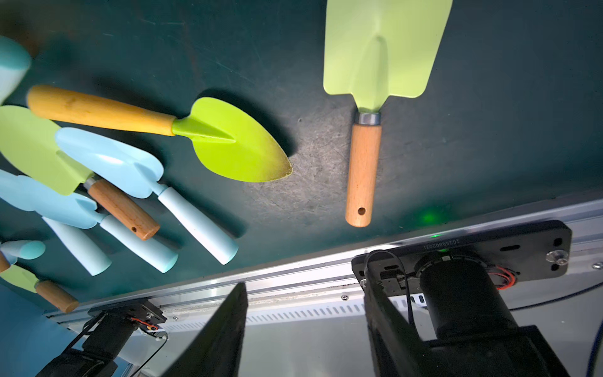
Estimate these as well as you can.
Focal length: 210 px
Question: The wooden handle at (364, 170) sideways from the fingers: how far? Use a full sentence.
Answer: The side offset from the fingertips to the wooden handle at (364, 170) works out to 4.5 cm right.

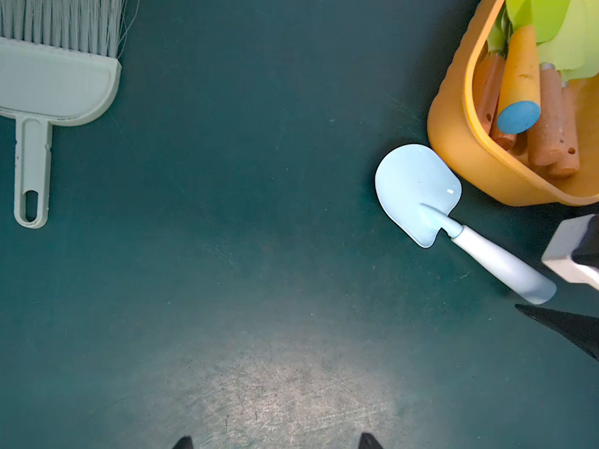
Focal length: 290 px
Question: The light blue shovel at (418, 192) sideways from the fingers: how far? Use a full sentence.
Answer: The side offset from the fingertips to the light blue shovel at (418, 192) works out to 13.4 cm right.

